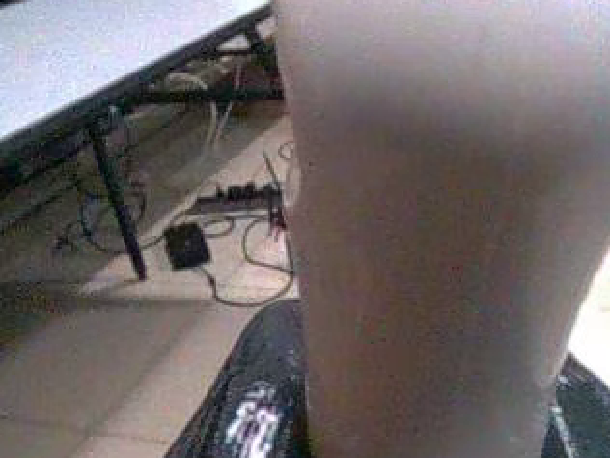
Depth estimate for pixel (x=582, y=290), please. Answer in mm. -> 56 millimetres
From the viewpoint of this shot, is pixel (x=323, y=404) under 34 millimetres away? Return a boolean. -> False
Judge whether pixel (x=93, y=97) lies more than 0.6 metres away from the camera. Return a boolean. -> True
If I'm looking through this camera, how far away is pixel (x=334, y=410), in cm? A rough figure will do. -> 6 centimetres
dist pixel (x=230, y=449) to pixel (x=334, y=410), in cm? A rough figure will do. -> 1 centimetre
